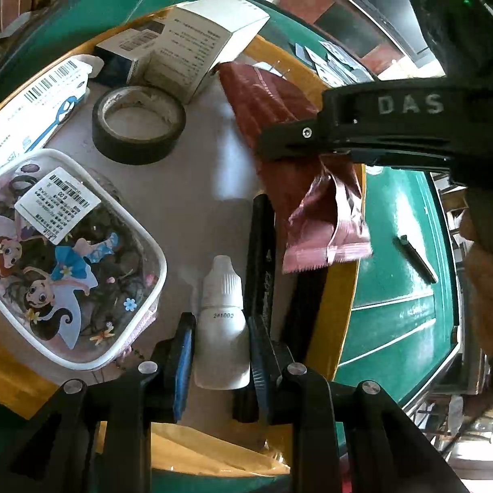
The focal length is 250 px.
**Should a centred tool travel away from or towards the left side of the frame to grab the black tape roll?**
towards

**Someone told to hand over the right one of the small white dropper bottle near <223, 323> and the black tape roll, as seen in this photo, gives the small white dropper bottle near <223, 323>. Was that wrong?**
no

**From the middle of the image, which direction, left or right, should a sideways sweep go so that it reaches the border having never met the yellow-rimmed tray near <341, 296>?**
left

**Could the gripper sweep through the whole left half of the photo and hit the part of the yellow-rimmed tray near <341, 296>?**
no

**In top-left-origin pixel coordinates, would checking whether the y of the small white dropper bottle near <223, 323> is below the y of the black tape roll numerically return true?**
no

